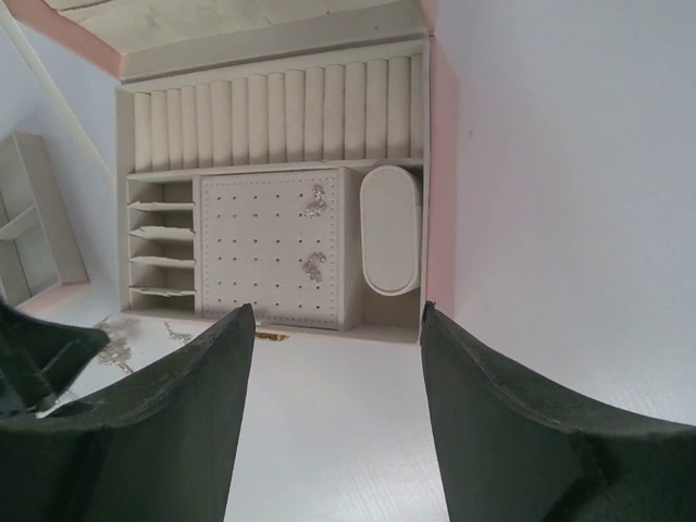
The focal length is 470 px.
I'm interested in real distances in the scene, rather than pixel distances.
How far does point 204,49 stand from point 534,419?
11.97 inches

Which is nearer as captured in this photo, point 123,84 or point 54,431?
point 54,431

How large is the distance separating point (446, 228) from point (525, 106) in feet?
0.322

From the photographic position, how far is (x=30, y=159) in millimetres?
459

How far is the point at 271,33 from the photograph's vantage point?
0.280m

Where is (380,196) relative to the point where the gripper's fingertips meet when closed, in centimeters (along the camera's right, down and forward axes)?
(2.1, -5.2, 10.9)

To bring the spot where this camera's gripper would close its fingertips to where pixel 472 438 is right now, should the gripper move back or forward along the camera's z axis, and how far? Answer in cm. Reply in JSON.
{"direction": "back", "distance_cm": 5.5}

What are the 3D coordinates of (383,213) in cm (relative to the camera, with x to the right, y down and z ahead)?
(1.9, -2.6, 25.8)

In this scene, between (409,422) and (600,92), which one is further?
(409,422)

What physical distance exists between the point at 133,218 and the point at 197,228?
2.42 inches

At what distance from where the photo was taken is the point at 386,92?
0.892 ft

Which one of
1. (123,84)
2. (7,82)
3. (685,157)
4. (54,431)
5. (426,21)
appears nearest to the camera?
(54,431)

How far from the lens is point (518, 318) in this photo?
31.7 cm

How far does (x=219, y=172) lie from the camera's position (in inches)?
12.06

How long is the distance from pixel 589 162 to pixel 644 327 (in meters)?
0.108

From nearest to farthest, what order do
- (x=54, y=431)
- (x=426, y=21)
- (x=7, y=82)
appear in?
(x=54, y=431) → (x=426, y=21) → (x=7, y=82)

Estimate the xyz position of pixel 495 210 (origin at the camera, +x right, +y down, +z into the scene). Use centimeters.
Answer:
(9.9, -3.4, 31.9)

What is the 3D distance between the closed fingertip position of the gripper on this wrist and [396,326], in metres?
0.133

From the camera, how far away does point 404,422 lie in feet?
1.152

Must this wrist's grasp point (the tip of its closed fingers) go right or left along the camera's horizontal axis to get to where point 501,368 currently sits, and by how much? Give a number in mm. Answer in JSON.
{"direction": "right", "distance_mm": 36}

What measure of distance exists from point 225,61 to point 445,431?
267 mm

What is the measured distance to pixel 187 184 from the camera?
328 mm

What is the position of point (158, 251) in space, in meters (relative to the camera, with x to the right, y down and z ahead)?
(-0.142, -0.007, 0.347)

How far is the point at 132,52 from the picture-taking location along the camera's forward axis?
319mm

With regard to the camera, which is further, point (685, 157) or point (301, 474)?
point (301, 474)

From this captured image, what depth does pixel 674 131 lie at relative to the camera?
279mm

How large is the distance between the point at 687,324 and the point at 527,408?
0.272m
